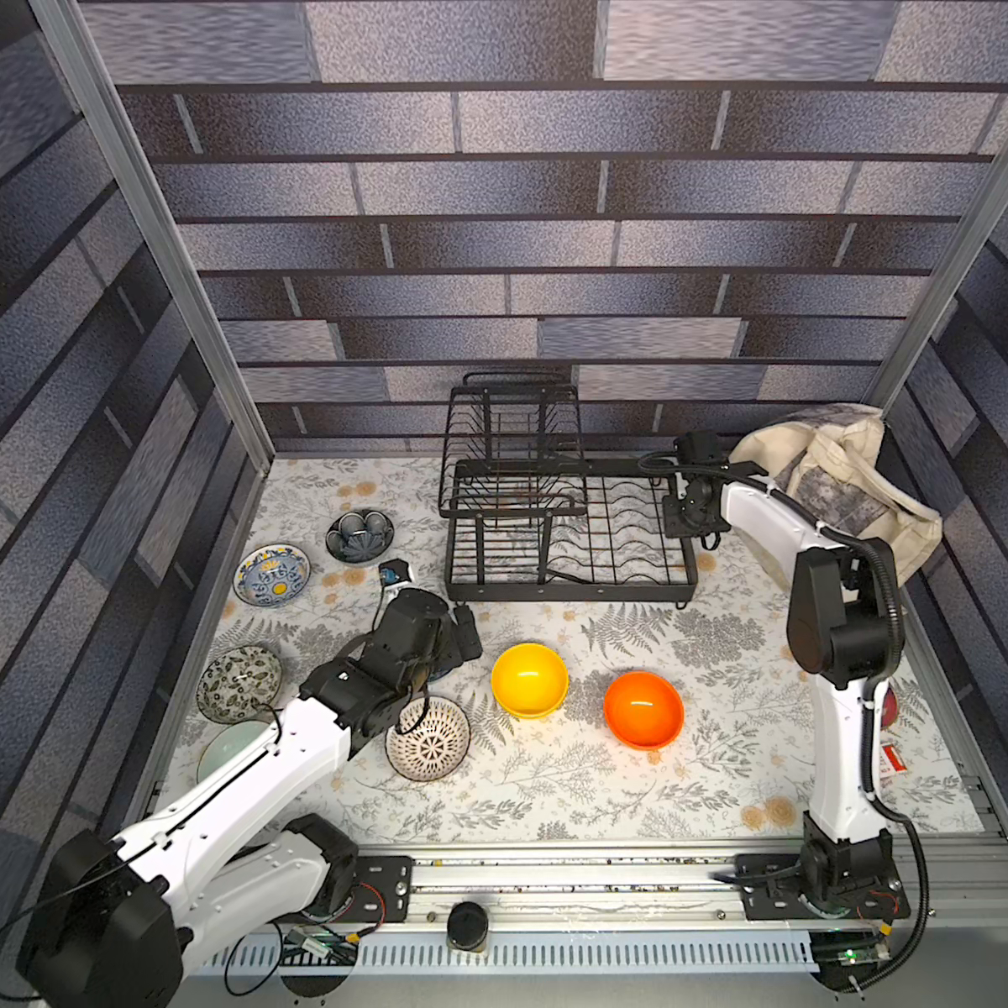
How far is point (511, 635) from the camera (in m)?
0.983
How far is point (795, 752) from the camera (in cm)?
86.6
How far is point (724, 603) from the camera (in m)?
1.024
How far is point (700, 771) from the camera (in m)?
0.851
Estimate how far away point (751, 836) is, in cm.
79.9
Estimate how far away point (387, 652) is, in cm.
62.0
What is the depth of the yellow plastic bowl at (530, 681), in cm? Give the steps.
Endpoints: (490, 681), (569, 681)
Physical span ≈ 11.5 cm
Apparent span = 569 - 490 = 79 px
Focal length ≈ 610 px
Distance = focal length × physical span / apparent span = 610 × 11.5 / 79 = 88.8 cm
